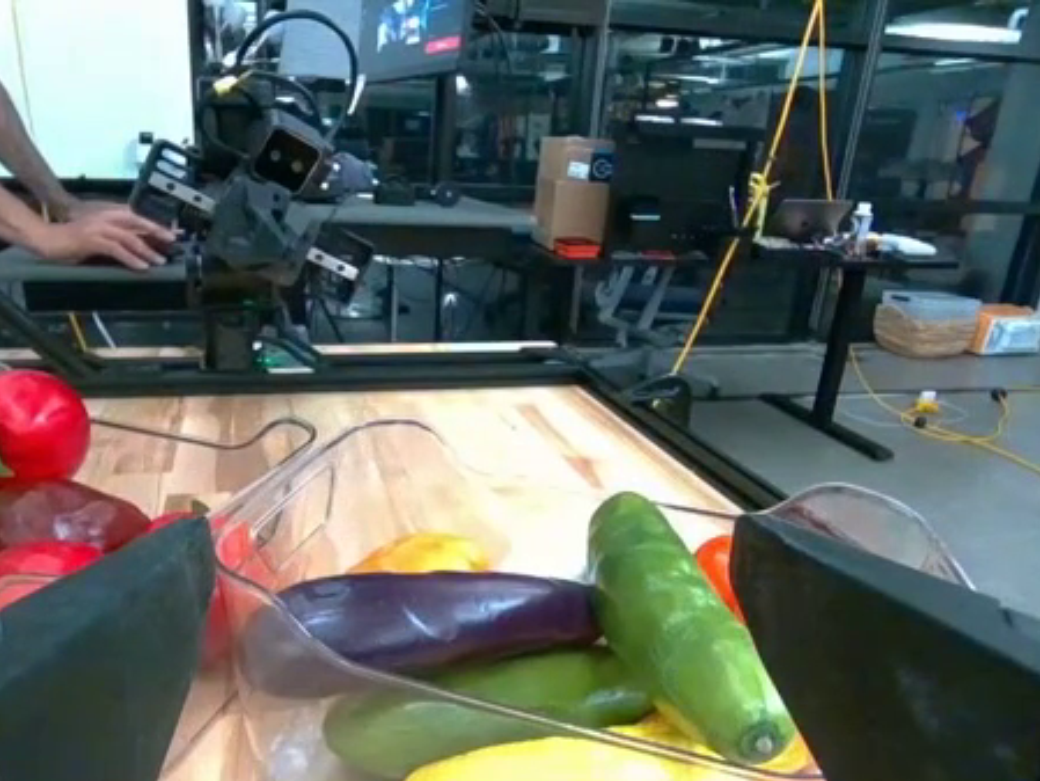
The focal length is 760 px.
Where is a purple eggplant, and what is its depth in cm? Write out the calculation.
Position in the image: (413, 624)
Edges: (406, 576), (425, 674)
Size in the image = sqrt((425 - 406)^2 + (674 - 576)^2) = 100 px
Actual size: about 3.6 cm
Depth = focal length * actual size / size in the image = 760 * 3.6 / 100 = 27.4 cm
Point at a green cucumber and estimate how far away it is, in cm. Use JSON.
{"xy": [675, 636], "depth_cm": 22.7}
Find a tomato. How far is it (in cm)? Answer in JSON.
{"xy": [17, 439], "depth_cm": 37.9}
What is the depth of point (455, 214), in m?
1.139
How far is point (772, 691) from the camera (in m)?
0.198
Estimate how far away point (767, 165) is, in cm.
258.6
